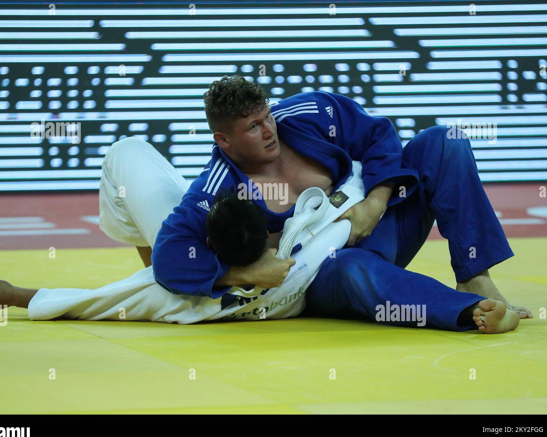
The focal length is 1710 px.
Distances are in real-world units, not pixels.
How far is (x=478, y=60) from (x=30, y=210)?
602 centimetres

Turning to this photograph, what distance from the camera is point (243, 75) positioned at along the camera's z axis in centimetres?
1873

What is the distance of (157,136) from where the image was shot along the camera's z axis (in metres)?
18.4

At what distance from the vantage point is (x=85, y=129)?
715 inches

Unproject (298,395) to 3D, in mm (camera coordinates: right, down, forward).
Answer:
(63, 440, 4252)

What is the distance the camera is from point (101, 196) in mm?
7694

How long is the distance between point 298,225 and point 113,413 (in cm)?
228

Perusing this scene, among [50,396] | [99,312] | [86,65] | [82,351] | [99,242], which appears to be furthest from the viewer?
[86,65]

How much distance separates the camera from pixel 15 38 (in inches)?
712

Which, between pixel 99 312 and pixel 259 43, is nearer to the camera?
pixel 99 312

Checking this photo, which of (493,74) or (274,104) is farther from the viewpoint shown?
(493,74)

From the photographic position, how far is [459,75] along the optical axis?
19.2 metres

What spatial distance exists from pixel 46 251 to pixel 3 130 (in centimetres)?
720

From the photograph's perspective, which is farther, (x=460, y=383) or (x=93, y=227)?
(x=93, y=227)

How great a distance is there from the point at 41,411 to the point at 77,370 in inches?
34.5

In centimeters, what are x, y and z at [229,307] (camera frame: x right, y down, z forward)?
(-16, 33, 631)

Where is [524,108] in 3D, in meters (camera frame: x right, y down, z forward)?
(2.85, -1.25, 19.42)

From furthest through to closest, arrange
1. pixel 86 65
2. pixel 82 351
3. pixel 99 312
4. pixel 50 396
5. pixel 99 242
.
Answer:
pixel 86 65
pixel 99 242
pixel 99 312
pixel 82 351
pixel 50 396

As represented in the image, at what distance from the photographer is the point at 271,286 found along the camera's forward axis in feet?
19.6

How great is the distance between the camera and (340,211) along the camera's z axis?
640 cm

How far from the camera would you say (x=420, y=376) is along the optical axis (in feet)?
15.2

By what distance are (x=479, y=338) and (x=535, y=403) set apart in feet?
5.17

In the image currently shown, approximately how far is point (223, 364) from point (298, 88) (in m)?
13.9
